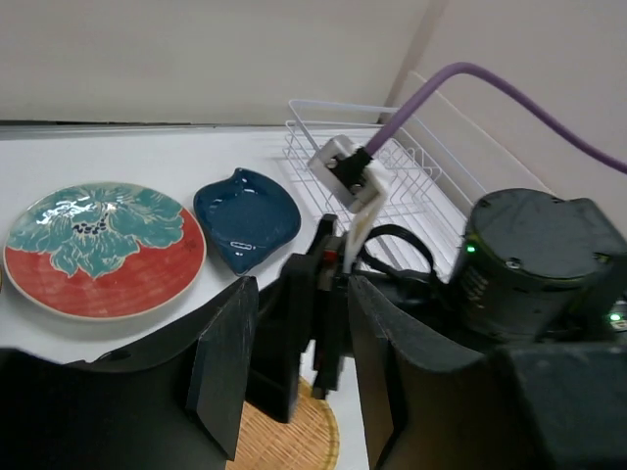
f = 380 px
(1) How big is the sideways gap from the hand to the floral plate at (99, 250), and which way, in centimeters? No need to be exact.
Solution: left by 26cm
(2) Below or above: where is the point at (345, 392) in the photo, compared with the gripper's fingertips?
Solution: below
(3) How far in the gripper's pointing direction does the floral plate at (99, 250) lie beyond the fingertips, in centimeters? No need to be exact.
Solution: approx. 20cm
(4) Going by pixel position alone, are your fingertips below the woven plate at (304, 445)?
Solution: no
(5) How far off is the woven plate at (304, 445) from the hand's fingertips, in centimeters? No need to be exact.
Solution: approx. 32cm
